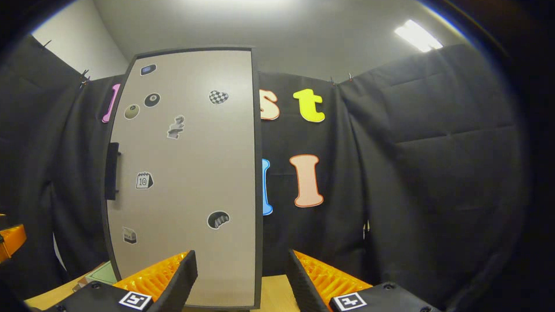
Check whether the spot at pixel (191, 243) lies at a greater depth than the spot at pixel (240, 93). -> no
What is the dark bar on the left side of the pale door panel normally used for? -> Pulling the door open
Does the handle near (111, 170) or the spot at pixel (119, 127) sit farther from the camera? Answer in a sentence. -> Out of the handle near (111, 170) and the spot at pixel (119, 127), the one further from the camera is the spot at pixel (119, 127).
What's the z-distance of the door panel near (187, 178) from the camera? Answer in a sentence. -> In this image, the depth of the door panel near (187, 178) is roughly 34.9 cm.
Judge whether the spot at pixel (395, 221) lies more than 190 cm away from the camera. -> no
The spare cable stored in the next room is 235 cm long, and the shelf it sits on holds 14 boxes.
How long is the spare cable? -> 235 cm
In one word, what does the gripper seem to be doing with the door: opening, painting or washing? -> Opening
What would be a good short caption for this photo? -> Gripper facing a stickered door
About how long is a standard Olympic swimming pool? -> 50 metres
